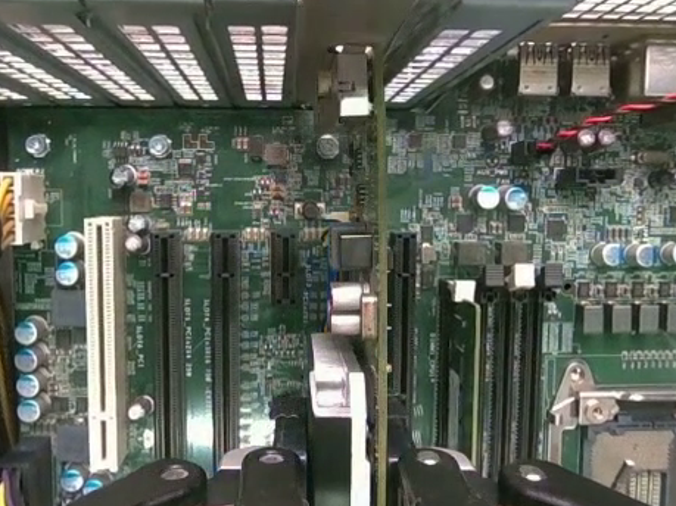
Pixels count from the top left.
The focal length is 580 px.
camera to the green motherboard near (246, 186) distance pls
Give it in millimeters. 203 mm
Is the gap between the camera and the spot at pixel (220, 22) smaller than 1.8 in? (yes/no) no
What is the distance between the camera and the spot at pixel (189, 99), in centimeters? 18.4 cm
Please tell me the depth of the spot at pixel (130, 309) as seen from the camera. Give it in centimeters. 20.1 cm
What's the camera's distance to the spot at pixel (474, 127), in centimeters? 21.0 cm
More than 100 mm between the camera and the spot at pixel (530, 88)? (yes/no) yes
